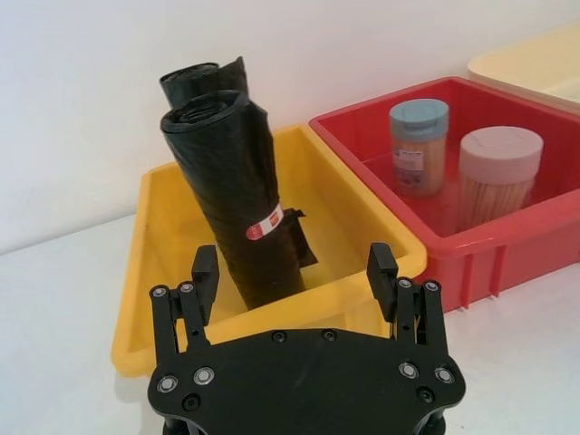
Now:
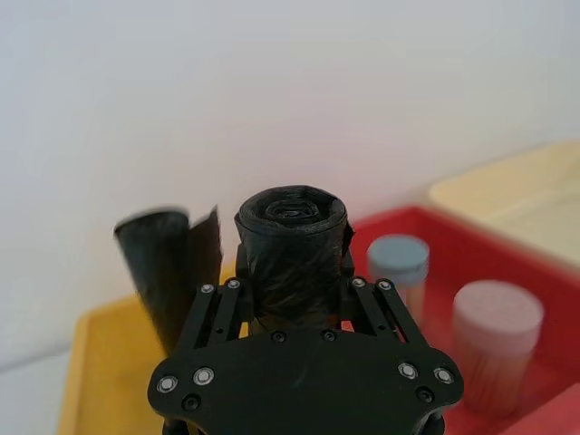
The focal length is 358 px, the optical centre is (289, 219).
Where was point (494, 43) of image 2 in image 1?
out of view
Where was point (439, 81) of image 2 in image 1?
out of view
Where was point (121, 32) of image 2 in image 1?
out of view
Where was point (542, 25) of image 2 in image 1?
out of view
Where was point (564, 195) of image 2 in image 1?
out of view
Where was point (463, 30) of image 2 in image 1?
out of view
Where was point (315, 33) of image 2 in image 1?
out of view
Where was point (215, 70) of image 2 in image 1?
out of view
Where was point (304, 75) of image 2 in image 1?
out of view
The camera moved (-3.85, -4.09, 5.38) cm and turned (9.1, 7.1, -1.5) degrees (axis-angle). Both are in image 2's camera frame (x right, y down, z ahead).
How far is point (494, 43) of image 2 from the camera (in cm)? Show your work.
Same point in image 1: out of view, so can't triangulate
Depth: about 45.7 cm
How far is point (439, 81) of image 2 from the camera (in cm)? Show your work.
Same point in image 1: out of view, so can't triangulate
Depth: about 43.9 cm
